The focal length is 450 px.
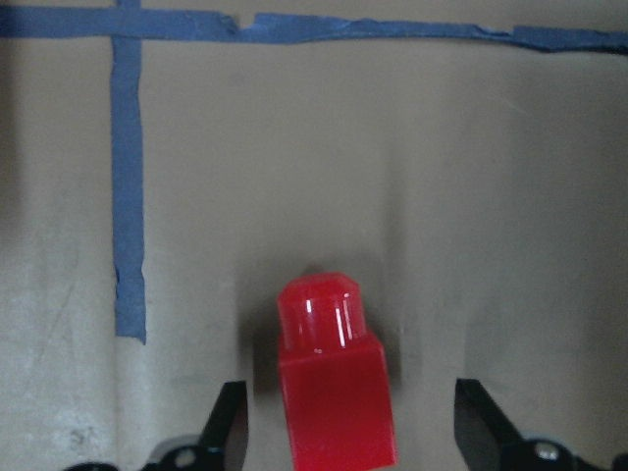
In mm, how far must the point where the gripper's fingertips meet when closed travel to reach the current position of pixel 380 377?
32

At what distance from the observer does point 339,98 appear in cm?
15.7

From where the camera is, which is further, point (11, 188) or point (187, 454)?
point (11, 188)

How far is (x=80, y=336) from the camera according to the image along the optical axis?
0.155 metres

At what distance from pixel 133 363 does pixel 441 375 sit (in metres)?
0.111

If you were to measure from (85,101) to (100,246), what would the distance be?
0.048 metres

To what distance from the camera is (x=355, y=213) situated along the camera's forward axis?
0.160 metres

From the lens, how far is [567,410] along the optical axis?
0.174 metres

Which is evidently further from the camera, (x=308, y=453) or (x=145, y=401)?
(x=145, y=401)

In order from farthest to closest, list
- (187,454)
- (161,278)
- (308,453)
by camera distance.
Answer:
(161,278) → (308,453) → (187,454)

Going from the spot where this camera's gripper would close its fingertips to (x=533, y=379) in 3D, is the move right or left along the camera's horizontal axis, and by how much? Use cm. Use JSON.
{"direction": "right", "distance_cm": 7.0}

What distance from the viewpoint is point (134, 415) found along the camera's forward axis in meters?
0.159

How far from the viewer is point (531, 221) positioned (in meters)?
0.166

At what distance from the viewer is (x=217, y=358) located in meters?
0.160

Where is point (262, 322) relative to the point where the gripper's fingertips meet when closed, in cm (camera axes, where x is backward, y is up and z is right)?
(-0.1, 2.8, -3.1)

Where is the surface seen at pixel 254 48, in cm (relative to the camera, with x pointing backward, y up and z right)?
(-15.3, 6.2, -2.2)

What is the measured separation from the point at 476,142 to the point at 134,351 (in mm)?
141

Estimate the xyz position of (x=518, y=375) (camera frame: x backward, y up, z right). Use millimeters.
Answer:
(-171, -54, 75)

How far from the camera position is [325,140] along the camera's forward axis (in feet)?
0.516

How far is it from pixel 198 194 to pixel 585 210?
0.461 feet

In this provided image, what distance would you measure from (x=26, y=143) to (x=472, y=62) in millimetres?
154

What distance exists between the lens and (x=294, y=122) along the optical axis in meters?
0.156

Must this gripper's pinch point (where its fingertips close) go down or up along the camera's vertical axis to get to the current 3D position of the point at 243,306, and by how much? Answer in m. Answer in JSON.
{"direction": "up", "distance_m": 0.034}

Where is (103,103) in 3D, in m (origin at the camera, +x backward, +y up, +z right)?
(-0.150, 0.043, -0.072)

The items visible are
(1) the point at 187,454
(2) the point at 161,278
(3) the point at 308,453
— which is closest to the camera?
(1) the point at 187,454

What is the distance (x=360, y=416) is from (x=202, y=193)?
8.8 cm

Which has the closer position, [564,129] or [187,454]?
[187,454]
